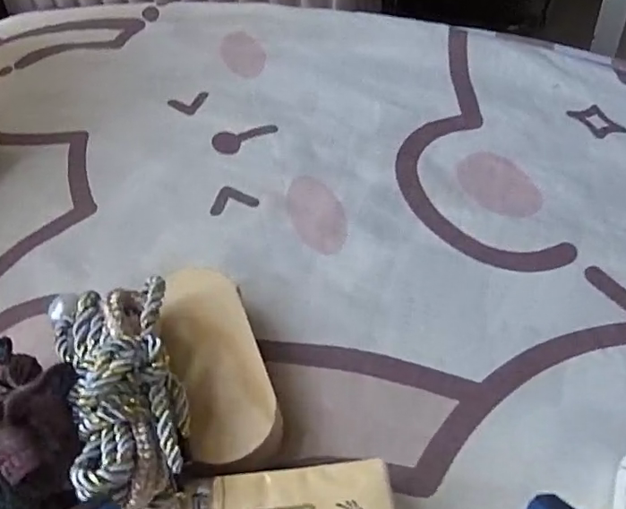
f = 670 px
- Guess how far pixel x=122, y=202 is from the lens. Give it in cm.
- 33.7 cm.
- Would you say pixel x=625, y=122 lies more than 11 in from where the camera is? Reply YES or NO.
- YES.
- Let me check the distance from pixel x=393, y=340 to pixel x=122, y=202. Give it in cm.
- 15.9 cm.
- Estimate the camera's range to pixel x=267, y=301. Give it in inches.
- 11.7 in.
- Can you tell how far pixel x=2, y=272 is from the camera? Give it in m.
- 0.313 m.
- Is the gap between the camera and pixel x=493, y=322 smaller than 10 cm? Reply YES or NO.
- NO.
